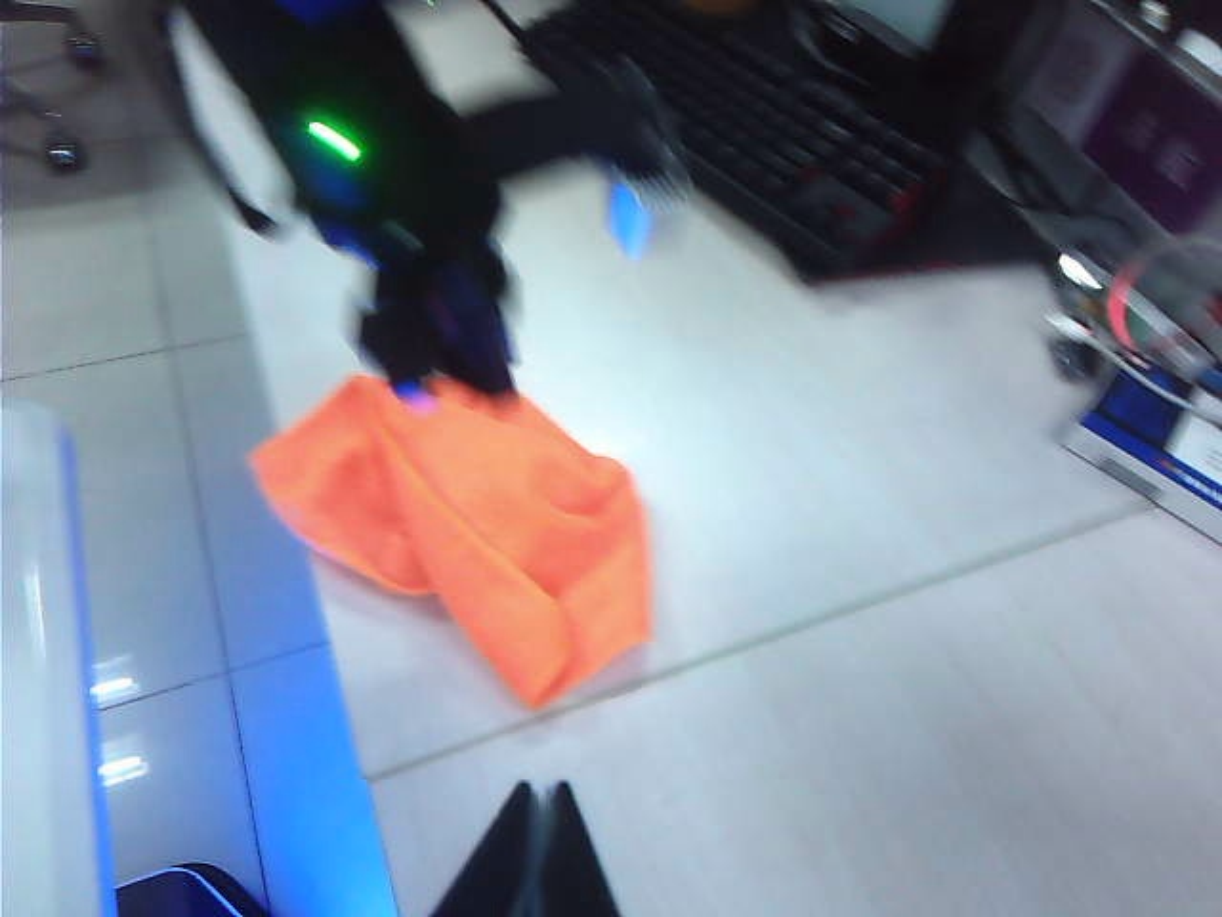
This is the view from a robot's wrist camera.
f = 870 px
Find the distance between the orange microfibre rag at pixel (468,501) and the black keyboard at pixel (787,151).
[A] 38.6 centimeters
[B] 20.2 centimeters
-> [A]
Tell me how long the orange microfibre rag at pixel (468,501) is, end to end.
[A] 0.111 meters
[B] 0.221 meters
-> [B]
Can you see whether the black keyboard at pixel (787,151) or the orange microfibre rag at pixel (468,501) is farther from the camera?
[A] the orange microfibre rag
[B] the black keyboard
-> [B]
